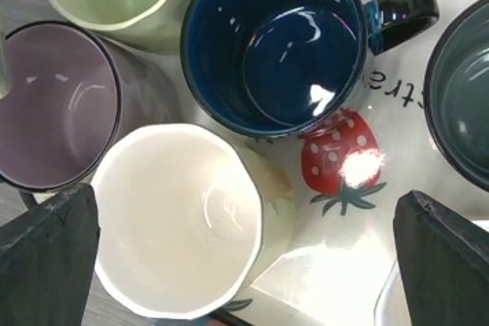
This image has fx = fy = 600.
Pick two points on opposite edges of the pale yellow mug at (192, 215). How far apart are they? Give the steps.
Physical size ≈ 8.0 cm
Endpoints: (192, 124), (192, 318)
Size in the image = 318 − 124 = 194 px
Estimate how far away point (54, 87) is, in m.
0.366
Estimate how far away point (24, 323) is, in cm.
10.2
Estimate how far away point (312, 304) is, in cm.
34.4
